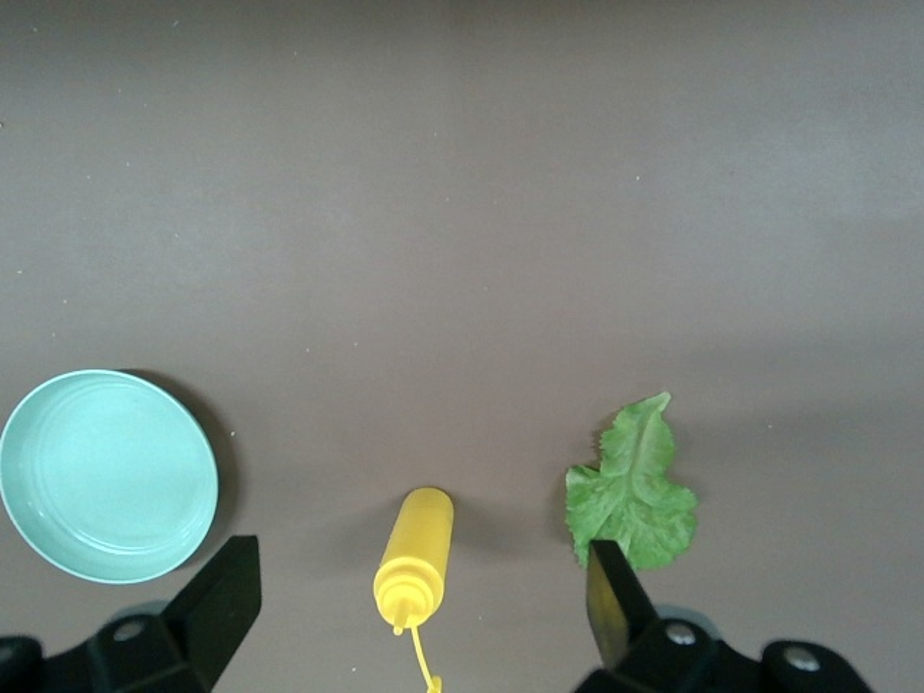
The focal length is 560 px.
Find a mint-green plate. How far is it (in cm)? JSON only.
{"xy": [107, 465], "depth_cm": 51.0}
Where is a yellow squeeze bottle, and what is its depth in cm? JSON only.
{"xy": [409, 585], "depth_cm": 36.1}
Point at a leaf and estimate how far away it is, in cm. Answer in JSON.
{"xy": [624, 501], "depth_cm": 48.7}
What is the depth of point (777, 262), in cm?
46.4
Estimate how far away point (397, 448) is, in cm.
50.2
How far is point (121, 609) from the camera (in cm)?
53.7
